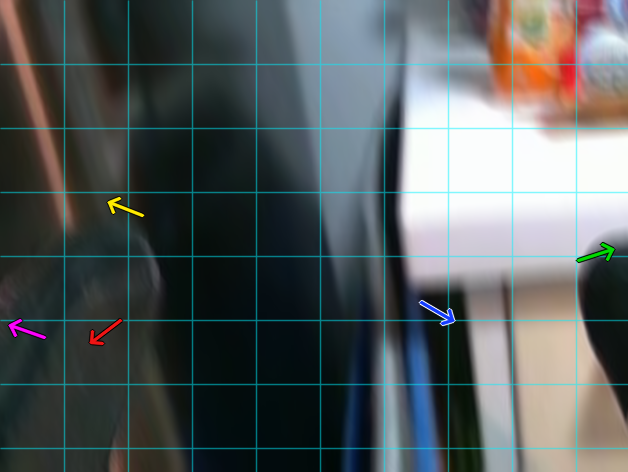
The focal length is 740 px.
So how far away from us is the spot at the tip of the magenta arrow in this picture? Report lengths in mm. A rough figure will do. 71 mm.
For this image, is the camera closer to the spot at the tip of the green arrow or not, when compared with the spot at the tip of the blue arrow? Yep.
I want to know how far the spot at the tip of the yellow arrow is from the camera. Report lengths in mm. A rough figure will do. 324 mm.
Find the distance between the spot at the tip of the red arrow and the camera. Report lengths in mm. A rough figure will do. 79 mm.
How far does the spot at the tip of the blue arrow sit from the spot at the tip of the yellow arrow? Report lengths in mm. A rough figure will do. 185 mm.
